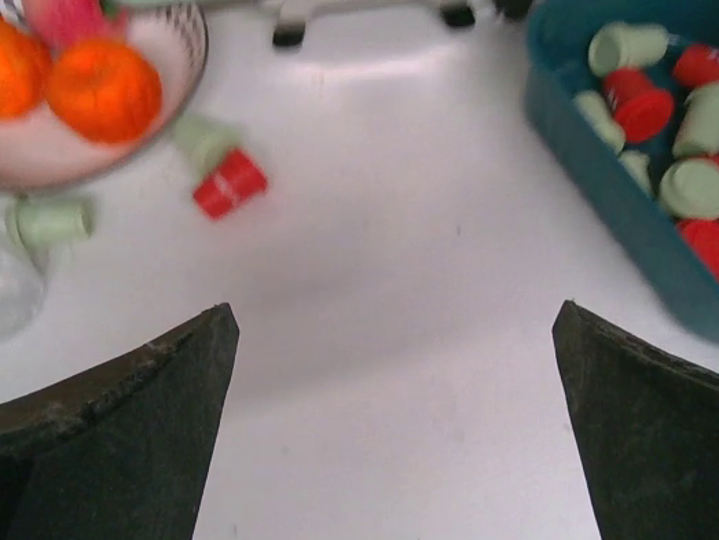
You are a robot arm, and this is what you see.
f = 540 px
Input: How far is the point at (x=180, y=421) from where the picture was taken? Use a full sentence.
Output: The camera sees the point at (x=180, y=421) at a depth of 0.106m.
Input: Guess how far the point at (x=85, y=320) is from the lens. Tell me briefly.
Output: The point at (x=85, y=320) sits 0.329m from the camera.
Input: Which lies at the greater depth: the point at (x=297, y=210) or the point at (x=534, y=363)? Use a full sentence.
Output: Checking the point at (x=297, y=210) against the point at (x=534, y=363), the farther from the camera turns out to be the point at (x=297, y=210).
Input: At what distance from the camera does the point at (x=63, y=188) appear? Tell me briefly.
Output: The point at (x=63, y=188) is at a depth of 0.357m.
Input: Does the gap between the lens and the point at (x=55, y=248) exceed 0.6m? Write 1 for yes and 0 for no.
Output: 0
Input: How far from the camera would you say the point at (x=364, y=69) is? Tell me briefly.
Output: The point at (x=364, y=69) sits 0.393m from the camera.
Input: Judging from the image, how far is the point at (x=534, y=363) from the point at (x=364, y=69)? Use a full sentence.
Output: The vector from the point at (x=534, y=363) to the point at (x=364, y=69) has a length of 0.240m.
